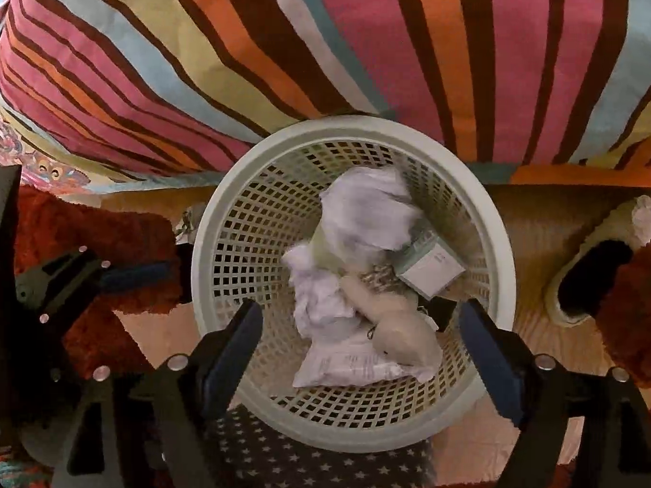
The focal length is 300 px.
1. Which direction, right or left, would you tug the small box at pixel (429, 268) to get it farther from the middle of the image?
Right
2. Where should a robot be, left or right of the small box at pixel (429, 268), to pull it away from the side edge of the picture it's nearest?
Left
